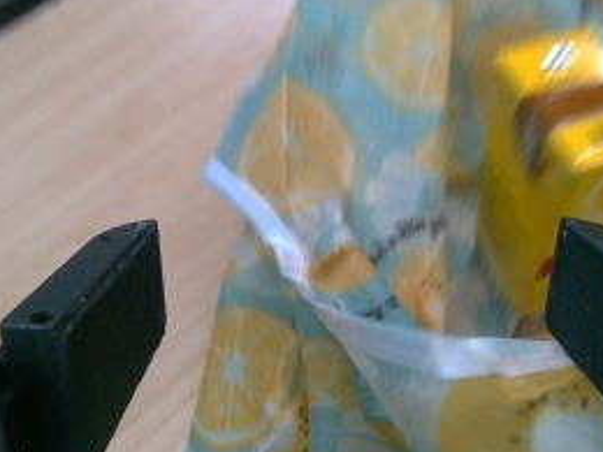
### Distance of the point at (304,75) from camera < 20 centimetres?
yes

